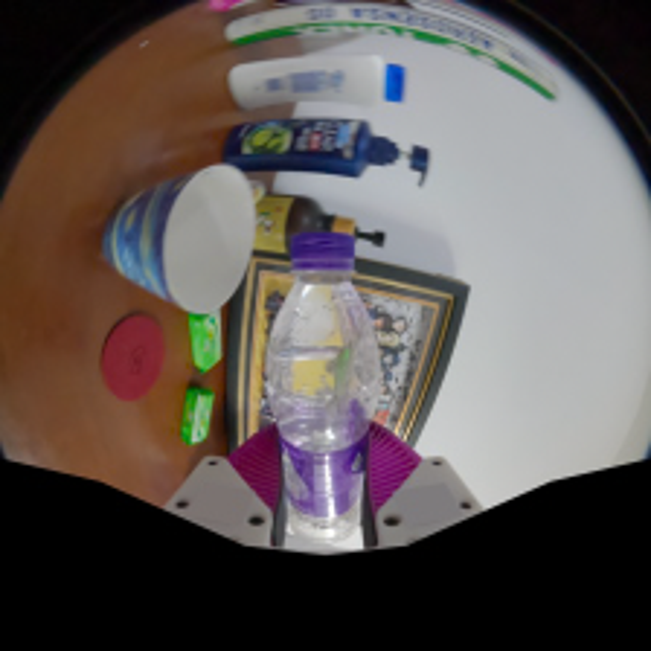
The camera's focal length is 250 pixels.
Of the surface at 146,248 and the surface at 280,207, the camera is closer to the surface at 146,248.
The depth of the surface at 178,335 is 262mm.
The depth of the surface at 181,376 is 279mm.
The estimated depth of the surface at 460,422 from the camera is 445mm.
